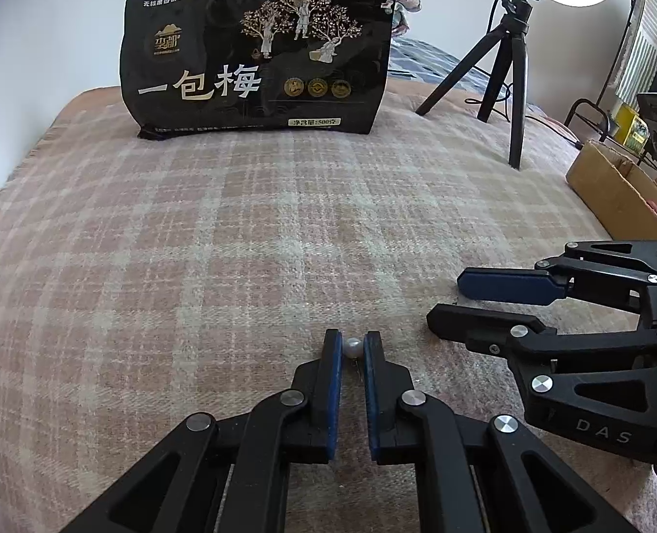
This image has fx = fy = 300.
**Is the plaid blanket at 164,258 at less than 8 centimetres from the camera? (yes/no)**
no

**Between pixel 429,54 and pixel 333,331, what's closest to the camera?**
pixel 333,331

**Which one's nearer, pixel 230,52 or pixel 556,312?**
pixel 556,312

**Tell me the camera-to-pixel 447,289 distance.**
15.1 centimetres

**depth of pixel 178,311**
12.6 centimetres

